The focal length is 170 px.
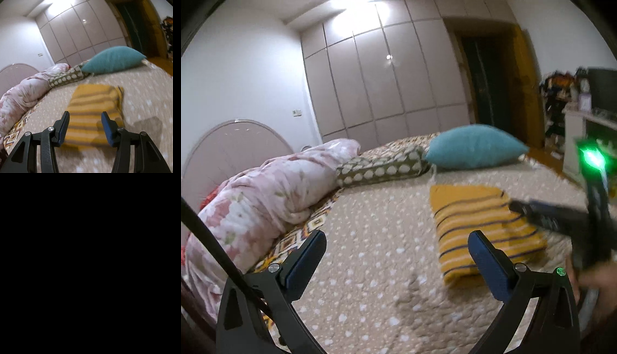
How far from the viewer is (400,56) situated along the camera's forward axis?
5.755ft

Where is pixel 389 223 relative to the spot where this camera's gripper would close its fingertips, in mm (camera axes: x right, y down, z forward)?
(-23, 80, 326)

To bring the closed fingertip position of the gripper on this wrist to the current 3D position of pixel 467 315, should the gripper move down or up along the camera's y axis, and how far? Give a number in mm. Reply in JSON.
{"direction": "down", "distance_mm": 165}

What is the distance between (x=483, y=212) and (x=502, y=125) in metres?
3.356

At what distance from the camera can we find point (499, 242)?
0.804 ft

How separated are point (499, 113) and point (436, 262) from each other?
3448mm

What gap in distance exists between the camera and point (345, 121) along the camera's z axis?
220.3 cm

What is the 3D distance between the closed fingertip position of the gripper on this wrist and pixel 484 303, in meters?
0.212

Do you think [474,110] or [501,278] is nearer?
[501,278]

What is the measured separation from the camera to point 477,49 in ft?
7.220

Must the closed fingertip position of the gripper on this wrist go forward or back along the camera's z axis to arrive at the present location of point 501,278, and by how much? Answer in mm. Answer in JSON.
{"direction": "back", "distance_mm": 72}

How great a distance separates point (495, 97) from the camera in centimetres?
258.9

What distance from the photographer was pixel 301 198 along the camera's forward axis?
1.848ft

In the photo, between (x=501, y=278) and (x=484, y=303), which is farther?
(x=484, y=303)

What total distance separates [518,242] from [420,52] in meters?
2.348

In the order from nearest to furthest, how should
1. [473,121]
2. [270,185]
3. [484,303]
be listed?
[484,303] → [270,185] → [473,121]

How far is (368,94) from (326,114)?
701 millimetres

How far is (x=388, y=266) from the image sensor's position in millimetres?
315

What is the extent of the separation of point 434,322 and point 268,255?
1.757 feet

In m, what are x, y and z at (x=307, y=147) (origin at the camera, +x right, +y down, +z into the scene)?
(-1.201, -0.464, 1.958)

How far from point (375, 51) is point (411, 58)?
19.66 inches

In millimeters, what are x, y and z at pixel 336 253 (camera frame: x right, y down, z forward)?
(-156, 181, 380)

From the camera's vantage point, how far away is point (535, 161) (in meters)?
0.556

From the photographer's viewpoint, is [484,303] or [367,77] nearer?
[484,303]

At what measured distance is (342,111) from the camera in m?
2.143

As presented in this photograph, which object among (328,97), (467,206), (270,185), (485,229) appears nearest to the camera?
(485,229)

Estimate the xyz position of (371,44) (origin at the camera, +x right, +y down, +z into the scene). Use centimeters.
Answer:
(-35.3, -188.7, 168.7)
